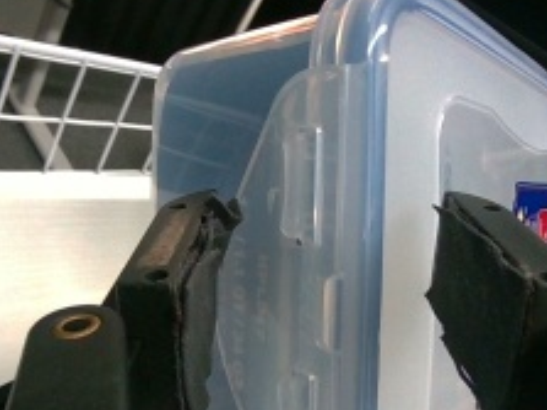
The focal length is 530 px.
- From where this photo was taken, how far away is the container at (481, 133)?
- Approximately 16.5 cm.
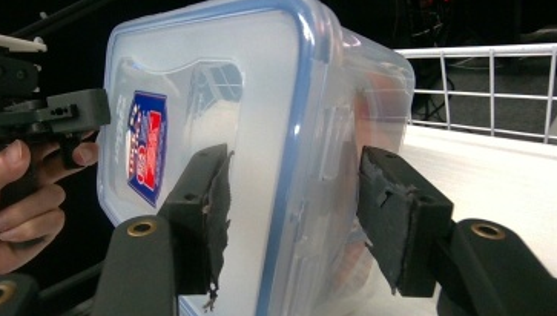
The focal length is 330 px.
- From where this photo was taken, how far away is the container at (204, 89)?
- Approximately 14.9 cm.
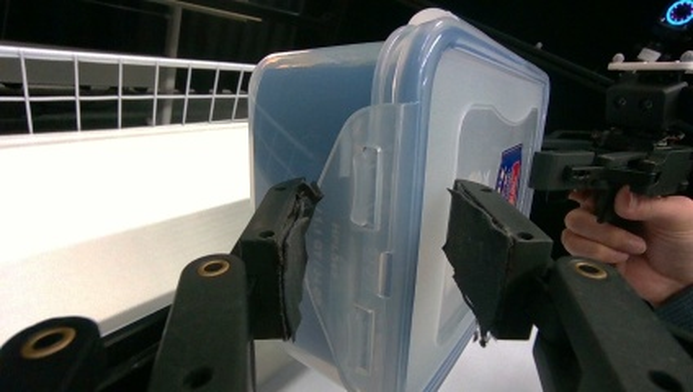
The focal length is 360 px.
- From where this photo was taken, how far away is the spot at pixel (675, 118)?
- Approximately 24.2 cm.
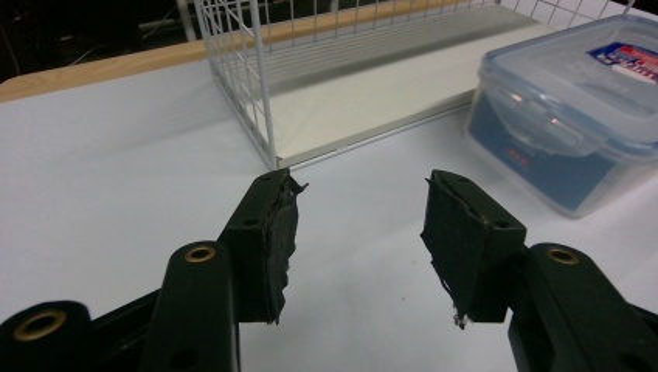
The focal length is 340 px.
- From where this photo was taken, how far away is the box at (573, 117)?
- Approximately 19.3 cm.
